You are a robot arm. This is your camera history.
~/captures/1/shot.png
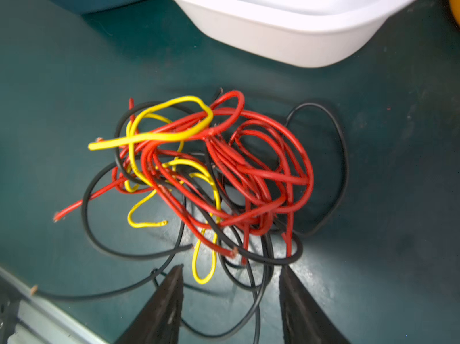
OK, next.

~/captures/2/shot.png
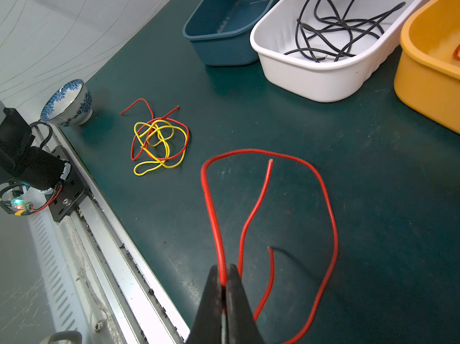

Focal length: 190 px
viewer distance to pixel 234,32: 28.3 centimeters
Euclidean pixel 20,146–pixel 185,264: 30.3 centimeters
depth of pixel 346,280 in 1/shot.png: 13.9 centimeters
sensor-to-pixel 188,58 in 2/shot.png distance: 42.6 centimeters
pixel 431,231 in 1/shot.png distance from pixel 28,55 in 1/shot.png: 41.2 centimeters
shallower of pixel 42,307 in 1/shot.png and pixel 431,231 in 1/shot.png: pixel 431,231 in 1/shot.png
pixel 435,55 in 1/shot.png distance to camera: 11.9 centimeters
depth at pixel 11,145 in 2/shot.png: 26.7 centimeters
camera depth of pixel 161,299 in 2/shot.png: 21.6 centimeters
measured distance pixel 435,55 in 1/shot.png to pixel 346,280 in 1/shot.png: 15.1 centimeters
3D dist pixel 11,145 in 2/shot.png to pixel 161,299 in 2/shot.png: 29.8 centimeters
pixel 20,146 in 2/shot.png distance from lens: 28.1 centimeters
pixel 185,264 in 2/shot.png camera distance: 22.4 centimeters
